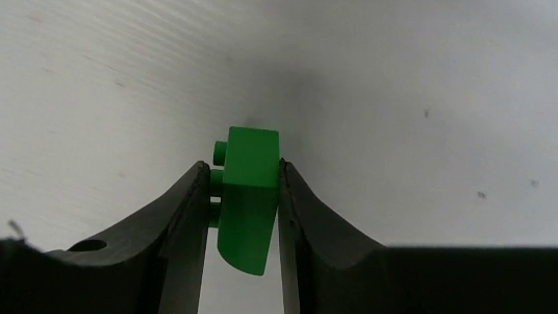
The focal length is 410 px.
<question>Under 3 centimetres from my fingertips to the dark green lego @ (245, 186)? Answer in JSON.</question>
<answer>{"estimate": true}</answer>
